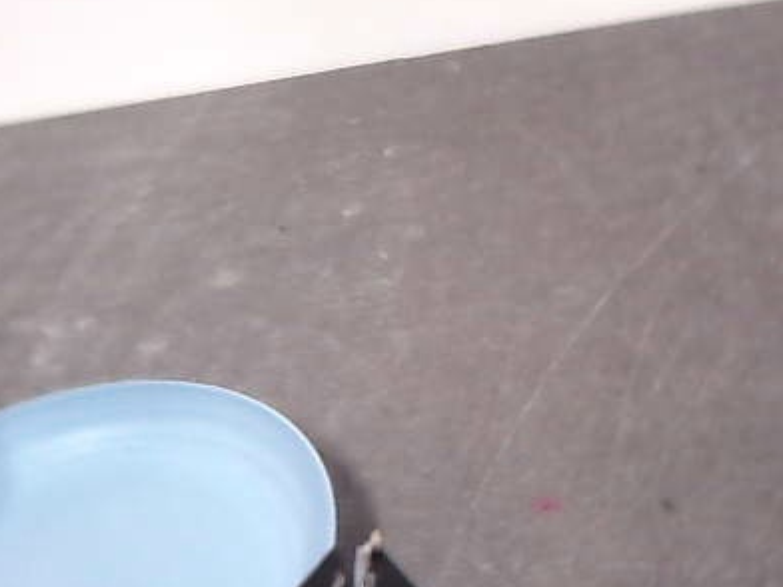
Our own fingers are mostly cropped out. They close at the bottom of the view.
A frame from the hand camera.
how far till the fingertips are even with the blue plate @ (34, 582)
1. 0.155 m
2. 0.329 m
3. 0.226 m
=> 1
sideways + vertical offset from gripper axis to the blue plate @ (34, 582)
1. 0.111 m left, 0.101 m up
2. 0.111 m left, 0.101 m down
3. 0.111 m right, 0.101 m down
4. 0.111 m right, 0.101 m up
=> 2
